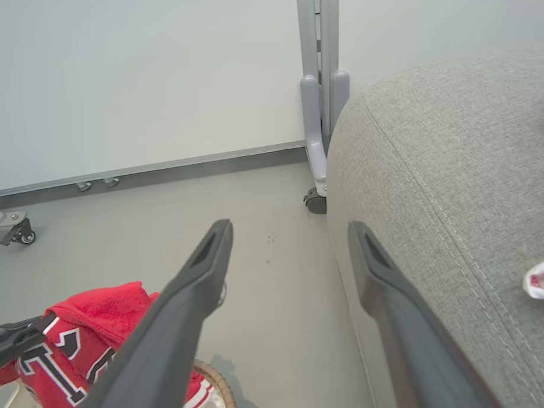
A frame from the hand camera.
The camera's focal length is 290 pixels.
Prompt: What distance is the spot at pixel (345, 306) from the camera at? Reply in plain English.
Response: Relative to the camera, the spot at pixel (345, 306) sits at a depth of 0.494 metres.

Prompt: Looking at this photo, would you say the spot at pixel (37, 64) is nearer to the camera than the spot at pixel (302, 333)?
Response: no

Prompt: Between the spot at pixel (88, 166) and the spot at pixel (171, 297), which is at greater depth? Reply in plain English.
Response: From the camera's viewpoint, the farther of the spot at pixel (88, 166) and the spot at pixel (171, 297) is the spot at pixel (88, 166).

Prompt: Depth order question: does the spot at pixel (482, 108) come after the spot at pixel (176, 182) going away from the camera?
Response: no

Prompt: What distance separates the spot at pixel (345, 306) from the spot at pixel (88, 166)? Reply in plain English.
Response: In the real scene, the spot at pixel (345, 306) and the spot at pixel (88, 166) are separated by 0.715 metres, point to point.

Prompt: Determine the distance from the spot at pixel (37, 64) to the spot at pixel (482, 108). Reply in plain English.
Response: The 3D distance between the spot at pixel (37, 64) and the spot at pixel (482, 108) comes to 0.774 metres.

